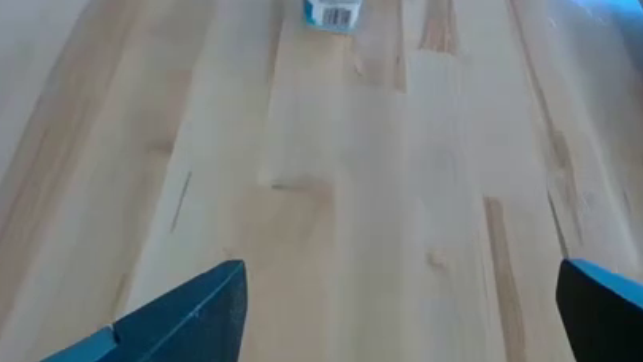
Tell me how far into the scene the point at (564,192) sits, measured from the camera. Approximately 30.7 cm
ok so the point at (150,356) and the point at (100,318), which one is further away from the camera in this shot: The point at (100,318)
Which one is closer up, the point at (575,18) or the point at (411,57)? The point at (411,57)
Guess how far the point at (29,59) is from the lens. Approximately 31.3 cm
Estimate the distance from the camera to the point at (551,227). Approximately 28.9 cm
